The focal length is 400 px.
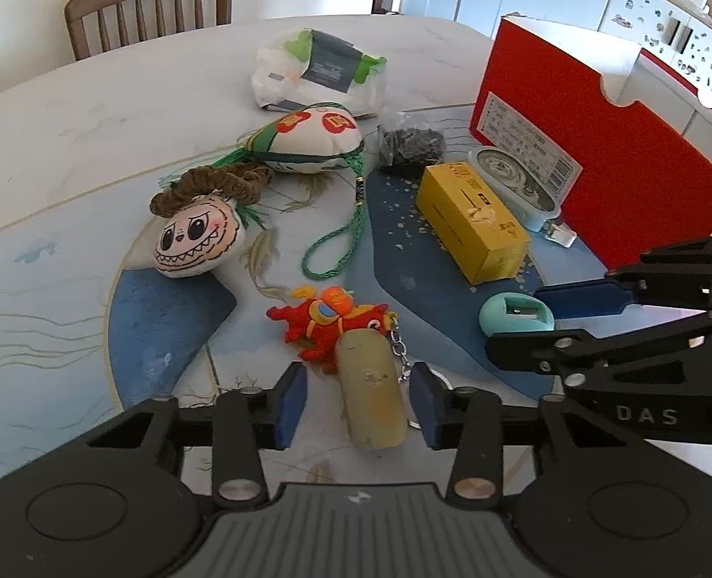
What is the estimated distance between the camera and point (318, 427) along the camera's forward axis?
163 millimetres

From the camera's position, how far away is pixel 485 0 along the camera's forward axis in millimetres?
1894

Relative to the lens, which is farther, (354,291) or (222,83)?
(222,83)

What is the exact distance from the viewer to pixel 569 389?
0.114 m

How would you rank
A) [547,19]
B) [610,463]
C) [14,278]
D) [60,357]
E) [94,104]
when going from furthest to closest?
[547,19], [94,104], [14,278], [60,357], [610,463]

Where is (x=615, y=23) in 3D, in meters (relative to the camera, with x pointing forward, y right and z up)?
(1.299, 1.252, 1.265)

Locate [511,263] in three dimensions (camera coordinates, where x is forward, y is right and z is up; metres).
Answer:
(0.209, 0.085, 0.014)

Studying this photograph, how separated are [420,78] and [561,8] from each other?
6.449ft

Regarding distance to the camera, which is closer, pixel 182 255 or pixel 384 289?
pixel 182 255

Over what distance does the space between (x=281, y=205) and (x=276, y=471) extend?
153 mm

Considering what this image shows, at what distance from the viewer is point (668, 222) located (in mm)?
186

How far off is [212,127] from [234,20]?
99.2 cm

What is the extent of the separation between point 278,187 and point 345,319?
0.110 metres

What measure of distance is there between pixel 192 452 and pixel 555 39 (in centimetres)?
39.7

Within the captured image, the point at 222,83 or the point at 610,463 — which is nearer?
the point at 610,463

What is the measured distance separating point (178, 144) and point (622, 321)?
13.14 inches

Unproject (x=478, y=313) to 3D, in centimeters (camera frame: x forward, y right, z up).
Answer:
(20.7, 6.5, -1.4)

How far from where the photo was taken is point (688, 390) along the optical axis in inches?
3.04

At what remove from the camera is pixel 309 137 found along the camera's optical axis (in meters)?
0.221

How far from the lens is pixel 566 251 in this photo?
0.804ft

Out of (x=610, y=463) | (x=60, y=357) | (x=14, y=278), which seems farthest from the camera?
(x=14, y=278)

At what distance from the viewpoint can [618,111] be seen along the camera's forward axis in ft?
0.618

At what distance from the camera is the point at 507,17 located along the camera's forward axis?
0.759 ft
